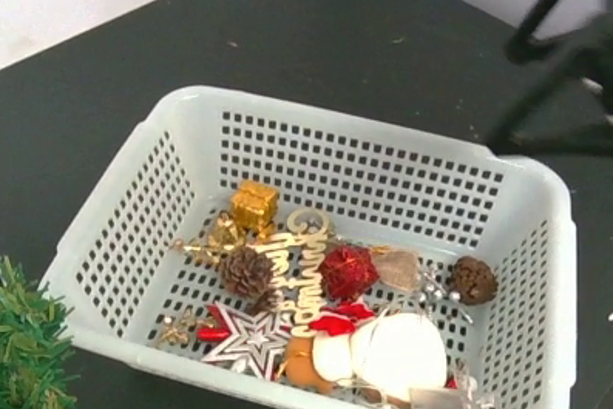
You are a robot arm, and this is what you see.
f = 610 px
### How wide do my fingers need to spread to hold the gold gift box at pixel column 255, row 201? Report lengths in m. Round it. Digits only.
0.04

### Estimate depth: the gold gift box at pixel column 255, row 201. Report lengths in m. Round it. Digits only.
0.54

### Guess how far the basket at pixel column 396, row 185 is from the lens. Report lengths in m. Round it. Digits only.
0.54

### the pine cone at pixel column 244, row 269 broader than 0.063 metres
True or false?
false

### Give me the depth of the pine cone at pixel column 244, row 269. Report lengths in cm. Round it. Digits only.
49

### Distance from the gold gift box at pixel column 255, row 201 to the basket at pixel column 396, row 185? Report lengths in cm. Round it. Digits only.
13

